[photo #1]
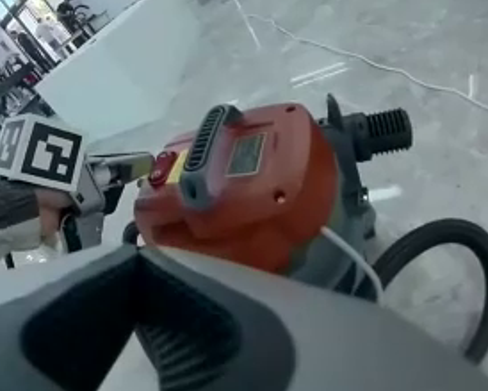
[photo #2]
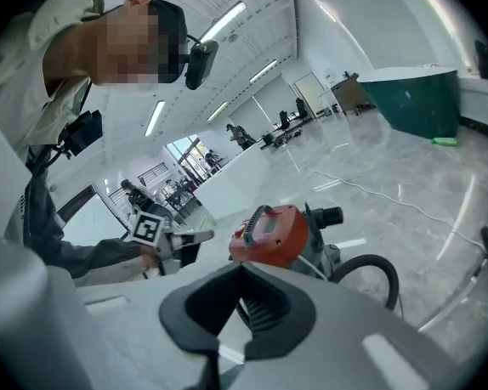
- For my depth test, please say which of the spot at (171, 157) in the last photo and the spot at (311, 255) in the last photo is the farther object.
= spot at (171, 157) in the last photo
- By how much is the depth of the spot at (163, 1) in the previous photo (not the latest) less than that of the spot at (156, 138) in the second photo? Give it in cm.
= 217.9
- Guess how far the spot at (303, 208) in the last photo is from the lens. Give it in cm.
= 97.3
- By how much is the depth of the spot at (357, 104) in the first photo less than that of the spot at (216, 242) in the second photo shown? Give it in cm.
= 51.7
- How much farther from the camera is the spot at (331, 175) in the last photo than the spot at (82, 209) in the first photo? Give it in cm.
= 81.7
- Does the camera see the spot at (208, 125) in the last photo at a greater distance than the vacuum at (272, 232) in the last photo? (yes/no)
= yes
